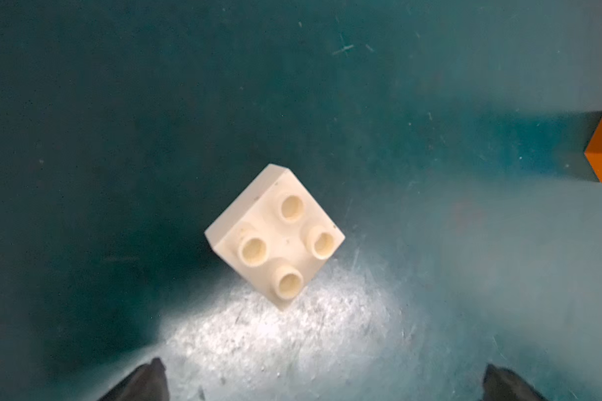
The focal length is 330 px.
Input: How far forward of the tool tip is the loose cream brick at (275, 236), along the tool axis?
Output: 2.3 centimetres.
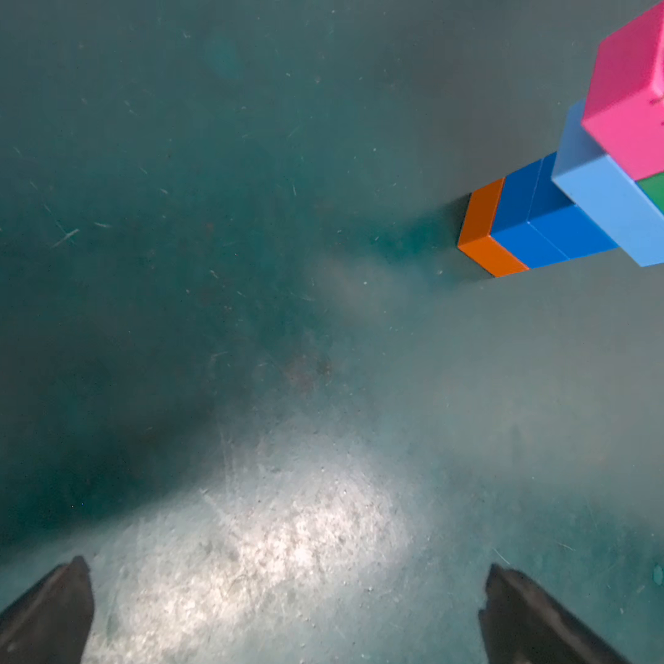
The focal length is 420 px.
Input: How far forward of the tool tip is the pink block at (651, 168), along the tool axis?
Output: 7.6 centimetres.
